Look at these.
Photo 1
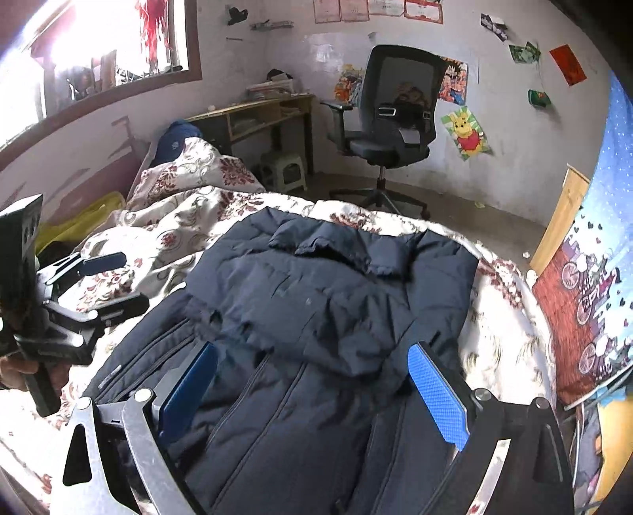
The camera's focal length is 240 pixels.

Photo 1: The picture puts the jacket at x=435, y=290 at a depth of 366 mm.
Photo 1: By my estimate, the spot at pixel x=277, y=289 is 347 mm from the camera.
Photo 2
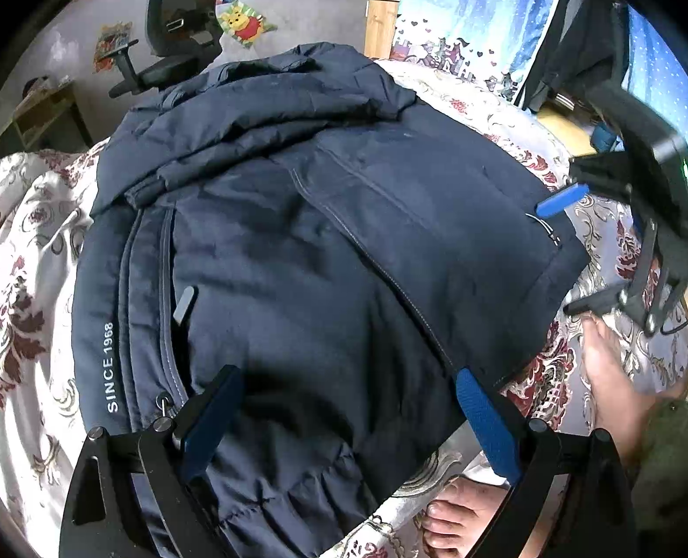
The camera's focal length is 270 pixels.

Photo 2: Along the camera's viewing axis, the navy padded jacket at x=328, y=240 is 182 mm out.
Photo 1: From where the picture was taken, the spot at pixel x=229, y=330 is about 352 mm away.
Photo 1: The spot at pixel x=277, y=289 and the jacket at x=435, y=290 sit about 254 mm from each other.
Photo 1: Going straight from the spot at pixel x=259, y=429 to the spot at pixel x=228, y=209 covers 607 mm.
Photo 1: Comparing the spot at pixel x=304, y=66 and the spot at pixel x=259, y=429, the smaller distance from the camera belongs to the spot at pixel x=259, y=429.
